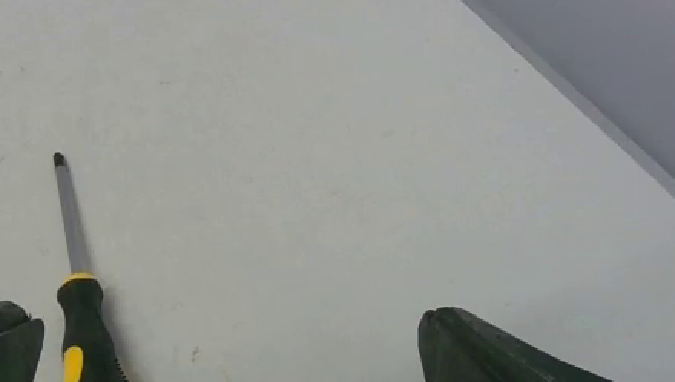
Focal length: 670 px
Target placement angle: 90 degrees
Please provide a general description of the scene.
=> A screwdriver with a black and yellow handle lies on a pale, mostly bare surface at the left of the view. Two dark gripper fingers intrude at the bottom edge, and a greyish area lies beyond the surface's edge in the upper right corner.
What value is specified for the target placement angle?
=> The specified target placement angle is 90 degrees.
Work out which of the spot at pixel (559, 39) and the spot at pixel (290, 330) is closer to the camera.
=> the spot at pixel (290, 330)
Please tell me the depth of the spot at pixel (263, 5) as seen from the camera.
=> 426 mm
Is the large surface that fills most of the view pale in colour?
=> Yes, it is.
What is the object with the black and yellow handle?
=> A screwdriver.
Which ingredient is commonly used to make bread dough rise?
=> Yeast.
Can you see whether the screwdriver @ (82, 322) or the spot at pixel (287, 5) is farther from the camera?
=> the spot at pixel (287, 5)
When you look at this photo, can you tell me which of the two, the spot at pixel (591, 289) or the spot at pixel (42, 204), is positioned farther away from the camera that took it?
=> the spot at pixel (42, 204)
